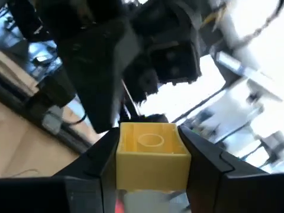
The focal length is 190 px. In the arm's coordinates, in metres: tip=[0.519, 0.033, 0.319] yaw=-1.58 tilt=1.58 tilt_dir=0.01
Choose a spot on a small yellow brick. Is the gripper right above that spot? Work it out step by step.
Small yellow brick: pixel (151, 157)
Spot straight below the gripper: (151, 139)
Error right in the image ≈ -0.006 m
Error up in the image ≈ -0.026 m
Image right, in the arm's axes = (cos(yaw), sin(yaw)) = (cos(-1.58), sin(-1.58)) = (-0.009, -1.000)
Image up, in the arm's axes = (-sin(yaw), cos(yaw)) = (1.000, -0.009)
Move = error right * image right + error up * image up = -0.006 * (-0.009, -1.000) + (-0.026) * (1.000, -0.009) = (-0.026, 0.006) m
Goal = tip + move = (0.519, 0.033) + (-0.026, 0.006) = (0.493, 0.039) m
Distance to move = sqrt((-0.026)^2 + 0.006^2) = 0.027 m
Lined up (within 0.02 m)? 0.027 >= 0.02, so no
